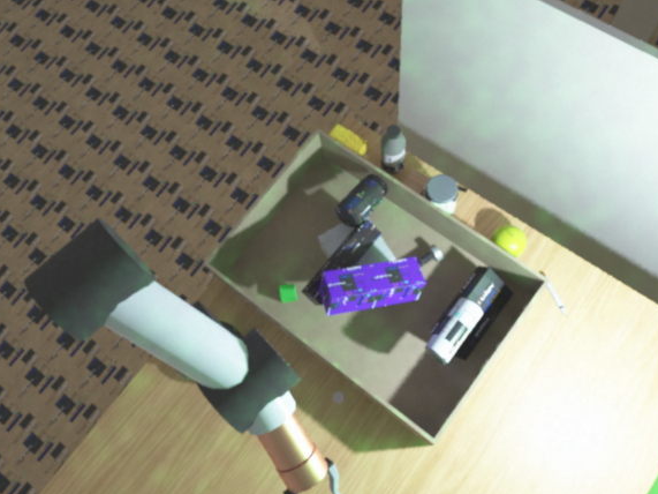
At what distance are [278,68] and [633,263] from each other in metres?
1.678

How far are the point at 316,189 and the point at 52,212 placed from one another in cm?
159.2

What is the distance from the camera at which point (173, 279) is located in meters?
2.448

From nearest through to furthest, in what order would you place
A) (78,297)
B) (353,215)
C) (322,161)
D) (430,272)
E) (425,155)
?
(78,297) < (353,215) < (430,272) < (322,161) < (425,155)

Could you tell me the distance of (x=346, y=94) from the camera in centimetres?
265.6

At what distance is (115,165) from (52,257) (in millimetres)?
2020

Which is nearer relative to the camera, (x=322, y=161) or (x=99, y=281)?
(x=99, y=281)

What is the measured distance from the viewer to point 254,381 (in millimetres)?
862

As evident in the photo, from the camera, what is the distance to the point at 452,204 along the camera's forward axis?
52.83 inches

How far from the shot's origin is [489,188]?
76.80 inches

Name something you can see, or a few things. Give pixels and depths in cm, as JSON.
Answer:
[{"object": "jar", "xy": [361, 200], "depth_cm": 131.3}, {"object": "box", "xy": [343, 256], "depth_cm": 128.7}]

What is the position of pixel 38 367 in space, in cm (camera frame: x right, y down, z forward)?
(-112.8, 46.7, 237.9)

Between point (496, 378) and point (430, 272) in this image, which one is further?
point (430, 272)

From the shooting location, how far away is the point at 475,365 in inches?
51.85

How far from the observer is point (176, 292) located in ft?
7.971

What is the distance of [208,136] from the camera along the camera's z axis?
2.647 m

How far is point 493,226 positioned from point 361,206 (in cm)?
33.0

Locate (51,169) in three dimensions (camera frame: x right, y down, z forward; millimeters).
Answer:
(-1207, -338, 2664)
